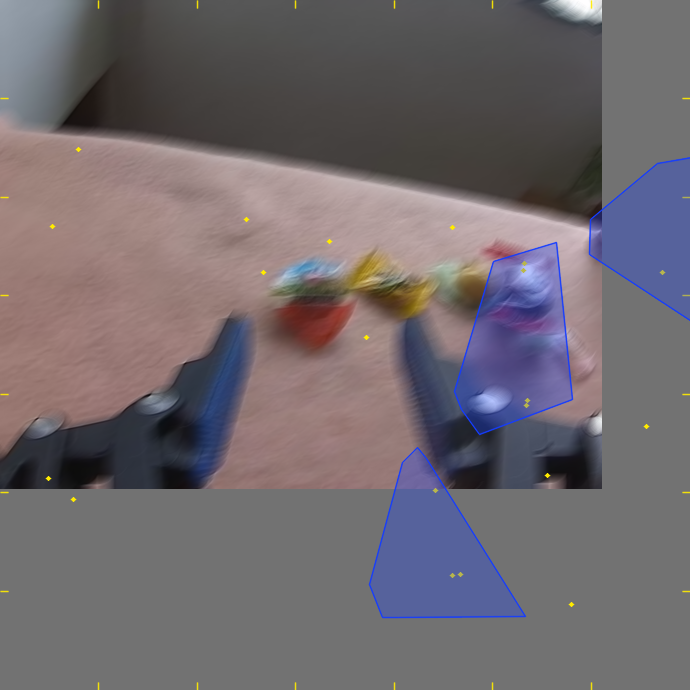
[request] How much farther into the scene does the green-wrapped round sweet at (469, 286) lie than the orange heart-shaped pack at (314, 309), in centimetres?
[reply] 3.9 centimeters
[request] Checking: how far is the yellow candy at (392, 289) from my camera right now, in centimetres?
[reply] 23.5 centimeters
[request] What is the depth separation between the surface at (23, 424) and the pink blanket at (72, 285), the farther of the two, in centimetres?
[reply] 5.7 centimeters
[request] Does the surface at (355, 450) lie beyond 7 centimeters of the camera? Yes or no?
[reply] yes
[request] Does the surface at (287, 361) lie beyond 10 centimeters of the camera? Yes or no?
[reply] yes
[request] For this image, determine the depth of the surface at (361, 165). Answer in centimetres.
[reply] 82.0 centimeters
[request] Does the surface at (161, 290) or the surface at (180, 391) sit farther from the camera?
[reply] the surface at (161, 290)
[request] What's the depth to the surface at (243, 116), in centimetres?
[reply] 72.6 centimeters
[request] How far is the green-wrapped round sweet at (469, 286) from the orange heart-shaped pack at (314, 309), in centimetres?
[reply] 11.2 centimeters
